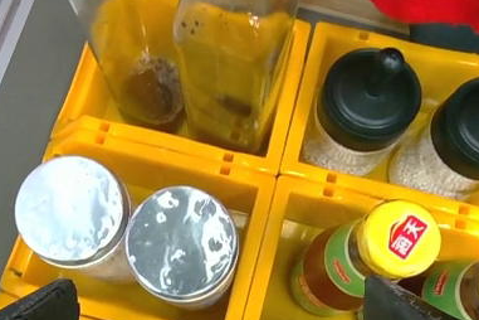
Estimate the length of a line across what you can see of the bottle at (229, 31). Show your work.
Real size ≈ 5.6 cm
Edge pixels: (175, 21), (290, 43)
Size in pixels = √((290 - 175)² + (43 - 21)²) = 117 px
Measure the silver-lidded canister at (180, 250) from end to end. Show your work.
Real size ≈ 5.8 cm
Edge pixels: (167, 301), (197, 189)
Size in pixels = √((197 - 167)² + (301 - 189)²) = 116 px
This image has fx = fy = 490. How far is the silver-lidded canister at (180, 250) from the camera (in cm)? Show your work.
Depth = focal length × real size / size in pixels = 490 × 5.8 / 116 = 24.5 cm
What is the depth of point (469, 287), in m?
0.220
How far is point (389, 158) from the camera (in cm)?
40.5
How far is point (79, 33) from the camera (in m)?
0.444
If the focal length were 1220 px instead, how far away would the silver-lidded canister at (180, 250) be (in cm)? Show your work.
Depth = focal length × real size / size in pixels = 1220 × 5.8 / 116 = 61.0 cm
